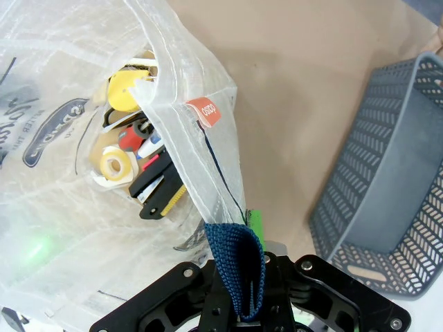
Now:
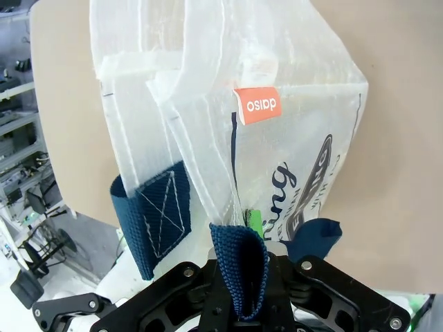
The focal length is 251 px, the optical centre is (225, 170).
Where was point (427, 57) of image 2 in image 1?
[319, 65]
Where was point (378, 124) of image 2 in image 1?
[255, 114]
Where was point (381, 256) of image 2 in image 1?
hidden
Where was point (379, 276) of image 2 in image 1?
hidden
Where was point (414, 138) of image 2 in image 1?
[291, 135]
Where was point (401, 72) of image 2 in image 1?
[289, 72]
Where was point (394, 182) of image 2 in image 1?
[266, 174]
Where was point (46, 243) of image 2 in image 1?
out of view
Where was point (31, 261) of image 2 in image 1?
out of view
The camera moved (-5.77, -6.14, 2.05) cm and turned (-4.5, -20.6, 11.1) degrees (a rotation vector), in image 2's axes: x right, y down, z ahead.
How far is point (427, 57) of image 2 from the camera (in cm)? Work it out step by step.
Match in image 1: (319, 65)
Lens distortion: too large to triangulate
Depth by eye ≈ 22.4 cm
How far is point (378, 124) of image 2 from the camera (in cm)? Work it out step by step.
Match in image 1: (255, 114)
Lens distortion: too large to triangulate
Depth by eye ≈ 28.2 cm
